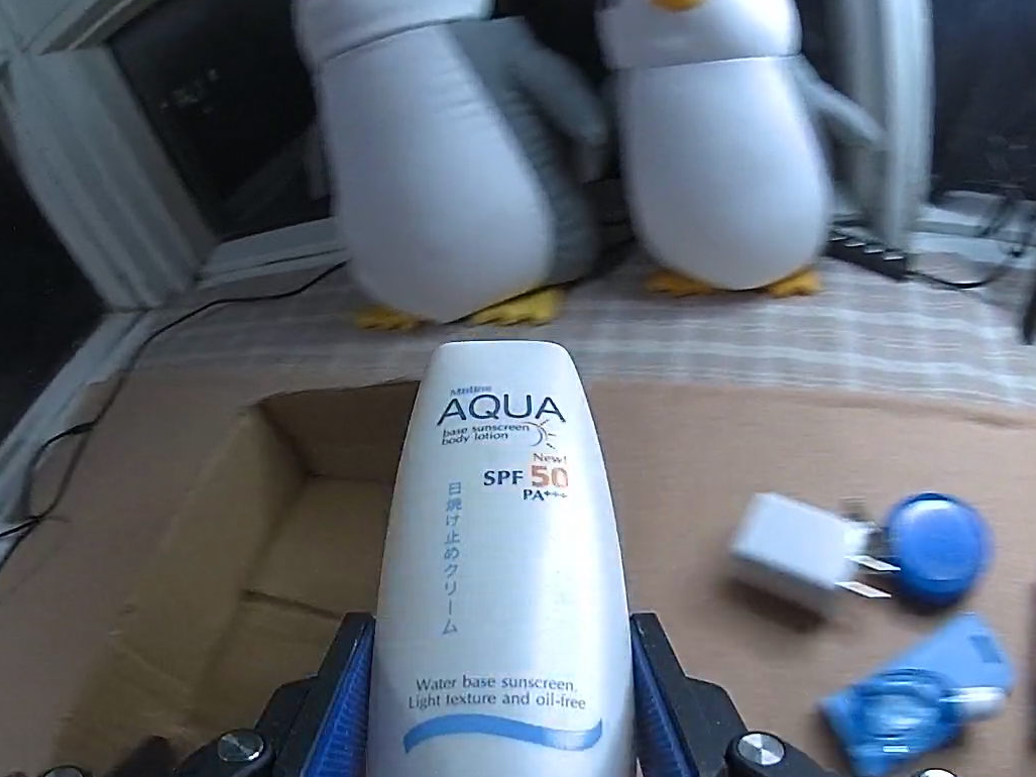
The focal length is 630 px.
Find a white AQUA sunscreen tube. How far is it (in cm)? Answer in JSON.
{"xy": [500, 574], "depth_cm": 10.5}
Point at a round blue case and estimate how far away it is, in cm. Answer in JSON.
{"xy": [939, 549], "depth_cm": 20.6}
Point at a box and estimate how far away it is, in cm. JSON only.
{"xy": [213, 544], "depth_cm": 29.7}
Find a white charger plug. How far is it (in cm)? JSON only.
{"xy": [793, 559], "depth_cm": 21.7}
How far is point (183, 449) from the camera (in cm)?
43.0
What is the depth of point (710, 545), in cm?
25.9
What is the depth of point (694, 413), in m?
0.307
